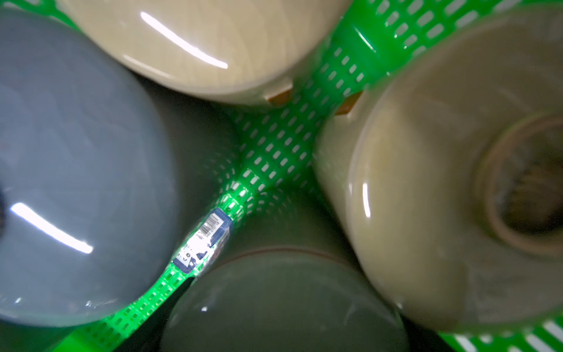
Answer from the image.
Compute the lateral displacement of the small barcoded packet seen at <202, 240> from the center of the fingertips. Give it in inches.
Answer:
2.3 to the left
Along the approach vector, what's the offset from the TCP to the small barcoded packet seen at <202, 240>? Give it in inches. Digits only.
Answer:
1.8
